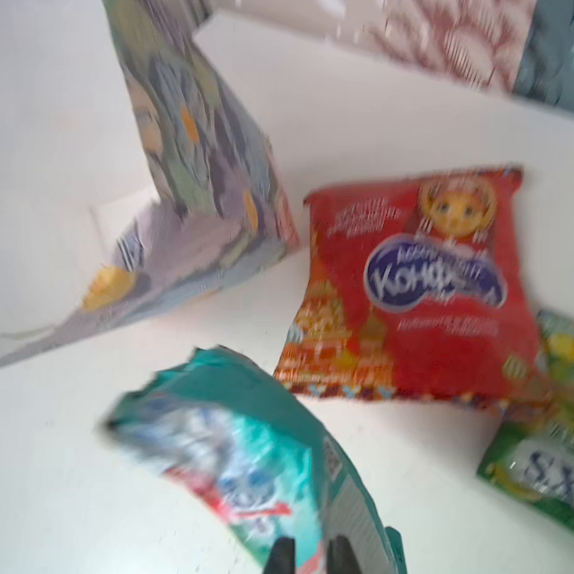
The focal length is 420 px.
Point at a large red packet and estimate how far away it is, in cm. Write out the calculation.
Position in the image: (413, 320)
Endpoints: (298, 312), (521, 284)
Span in pixels = √((521 − 298)² + (312 − 284)²) = 225 px
Physical span ≈ 19.4 cm
Depth = focal length × physical span ÷ span in pixels = 420 × 19.4 ÷ 225 = 36.2 cm
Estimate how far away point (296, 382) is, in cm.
34.0
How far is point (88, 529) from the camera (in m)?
0.37
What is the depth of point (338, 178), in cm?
49.5
